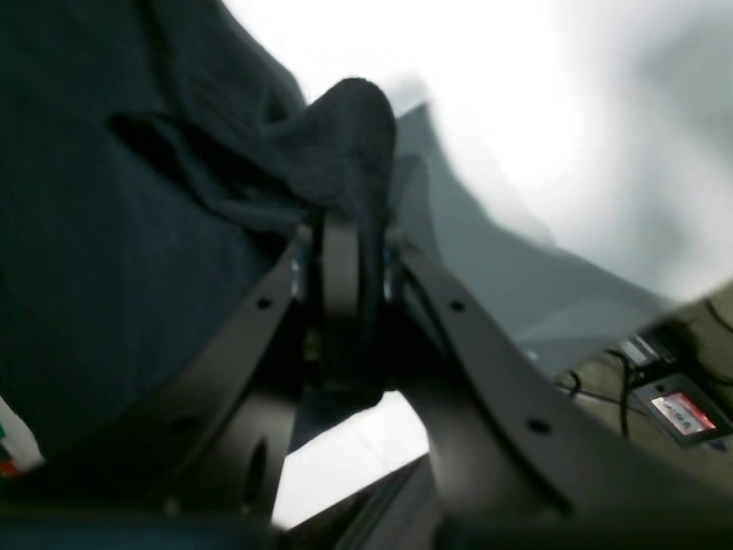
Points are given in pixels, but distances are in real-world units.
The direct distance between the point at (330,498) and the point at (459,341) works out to 17 cm.
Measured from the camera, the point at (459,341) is 7 cm away.
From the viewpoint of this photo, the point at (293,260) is 10 cm away.
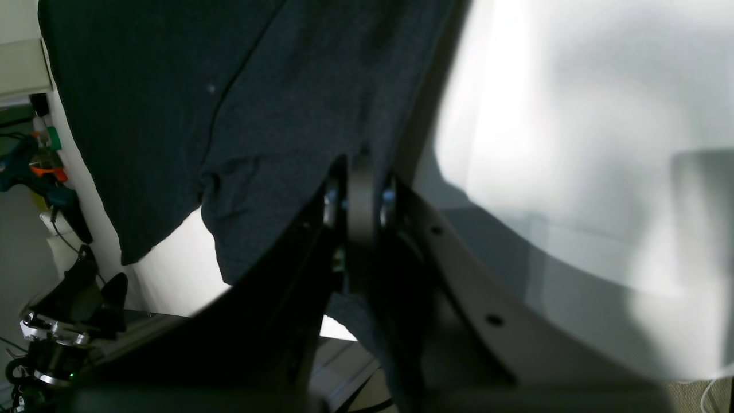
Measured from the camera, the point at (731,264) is 7 cm away.
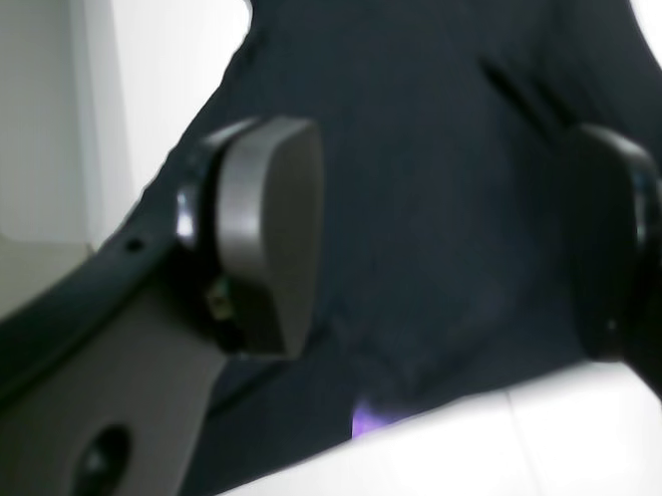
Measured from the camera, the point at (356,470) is 33 cm away.
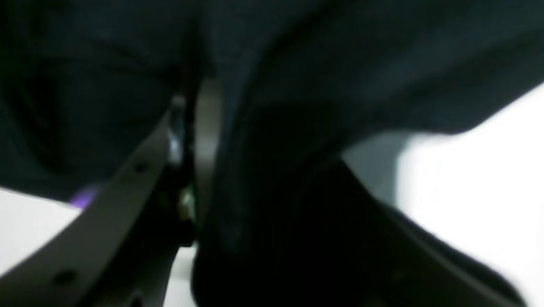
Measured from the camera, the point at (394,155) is 17 cm away.
